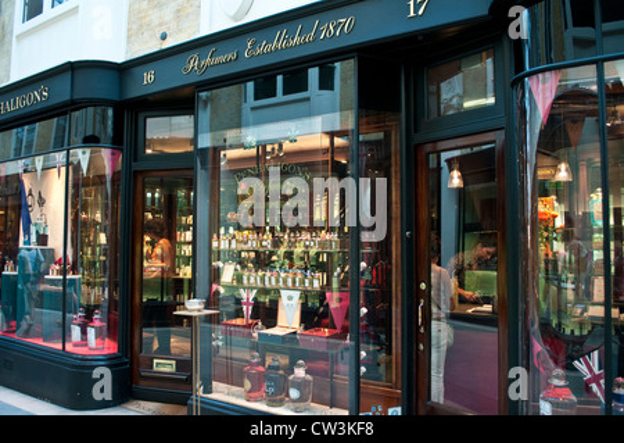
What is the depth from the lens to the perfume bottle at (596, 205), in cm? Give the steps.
Opposite edges: (596, 189), (596, 226)
Real size parallel to the image plane: about 25.9 cm
Size in pixels = 226 - 189 = 37 px
Focal length: about 520 px
Distance from the camera = focal length * real size / size in pixels = 520 * 25.9 / 37 = 364.0 cm
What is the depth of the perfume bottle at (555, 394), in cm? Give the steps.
Opposite edges: (558, 368), (558, 414)
Real size parallel to the image plane: about 32.9 cm
Size in pixels = 414 - 368 = 46 px
Distance from the camera = focal length * real size / size in pixels = 520 * 32.9 / 46 = 371.9 cm
